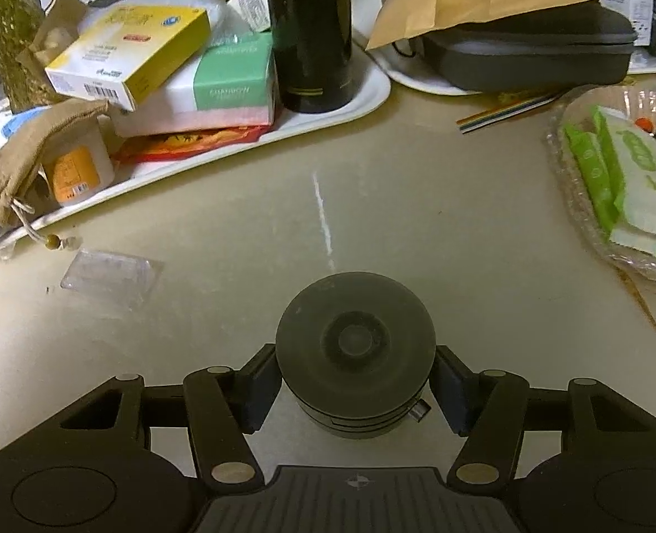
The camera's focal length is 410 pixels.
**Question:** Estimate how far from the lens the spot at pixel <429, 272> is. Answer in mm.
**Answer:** 236 mm.

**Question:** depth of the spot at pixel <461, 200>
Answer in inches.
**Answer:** 10.4 in.

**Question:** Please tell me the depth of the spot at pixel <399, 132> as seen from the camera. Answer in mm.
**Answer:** 310 mm.

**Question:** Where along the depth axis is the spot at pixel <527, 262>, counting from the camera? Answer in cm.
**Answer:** 23.2 cm.

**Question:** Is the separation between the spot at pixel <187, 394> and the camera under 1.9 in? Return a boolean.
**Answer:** False

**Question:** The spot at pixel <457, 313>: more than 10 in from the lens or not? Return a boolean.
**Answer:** False

